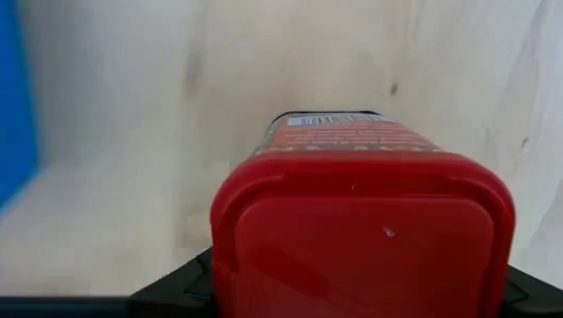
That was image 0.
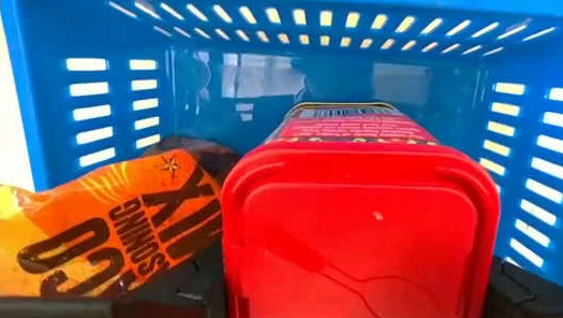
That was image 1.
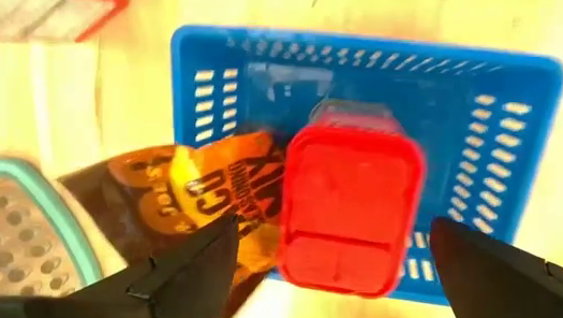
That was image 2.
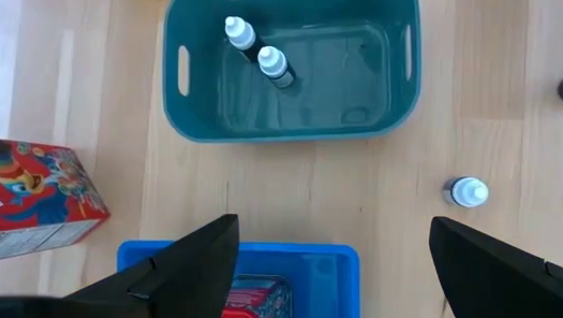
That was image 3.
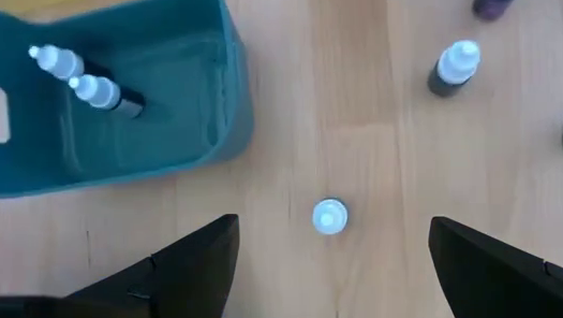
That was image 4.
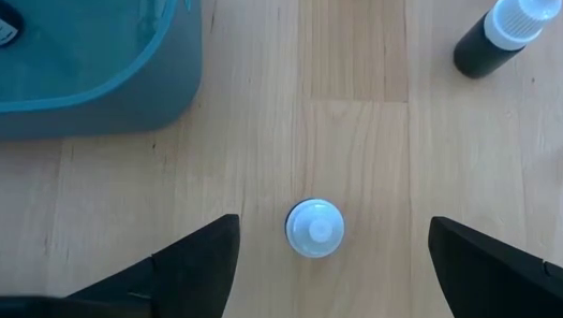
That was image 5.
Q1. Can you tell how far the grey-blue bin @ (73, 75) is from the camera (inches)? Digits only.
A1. 5.8

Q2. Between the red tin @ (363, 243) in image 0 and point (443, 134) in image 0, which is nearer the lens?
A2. red tin @ (363, 243) in image 0

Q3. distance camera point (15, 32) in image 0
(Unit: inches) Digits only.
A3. 5.8

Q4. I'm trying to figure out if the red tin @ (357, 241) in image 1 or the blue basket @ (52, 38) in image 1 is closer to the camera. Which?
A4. red tin

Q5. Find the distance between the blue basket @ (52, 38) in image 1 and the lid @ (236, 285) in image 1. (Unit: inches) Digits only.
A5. 3.1

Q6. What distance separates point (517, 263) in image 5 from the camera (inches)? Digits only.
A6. 2.7

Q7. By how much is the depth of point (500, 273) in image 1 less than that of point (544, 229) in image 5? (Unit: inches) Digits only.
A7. 2.6

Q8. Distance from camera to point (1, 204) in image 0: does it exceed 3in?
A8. Yes

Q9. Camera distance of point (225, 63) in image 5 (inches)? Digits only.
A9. 5.8

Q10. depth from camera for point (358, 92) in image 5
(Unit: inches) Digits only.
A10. 5.7

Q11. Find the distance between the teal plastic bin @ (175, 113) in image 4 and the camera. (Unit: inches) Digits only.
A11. 9.1

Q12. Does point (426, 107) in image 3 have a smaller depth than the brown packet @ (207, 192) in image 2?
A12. No

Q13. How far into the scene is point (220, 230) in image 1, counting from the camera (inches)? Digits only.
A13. 4.3

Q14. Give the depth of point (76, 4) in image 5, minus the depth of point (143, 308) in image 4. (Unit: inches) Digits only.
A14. 3.8

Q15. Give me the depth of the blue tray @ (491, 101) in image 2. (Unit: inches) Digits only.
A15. 6.3

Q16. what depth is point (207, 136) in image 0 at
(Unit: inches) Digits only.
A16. 6.5

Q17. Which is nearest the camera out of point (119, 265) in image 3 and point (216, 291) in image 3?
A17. point (216, 291) in image 3

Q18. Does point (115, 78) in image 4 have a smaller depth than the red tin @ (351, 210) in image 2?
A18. No

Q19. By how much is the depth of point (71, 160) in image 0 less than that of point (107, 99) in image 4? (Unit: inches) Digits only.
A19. 1.3

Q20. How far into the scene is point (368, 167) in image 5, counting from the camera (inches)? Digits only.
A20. 5.5

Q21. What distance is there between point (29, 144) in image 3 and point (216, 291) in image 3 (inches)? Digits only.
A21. 10.1

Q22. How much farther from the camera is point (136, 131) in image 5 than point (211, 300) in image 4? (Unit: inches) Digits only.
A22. 2.1

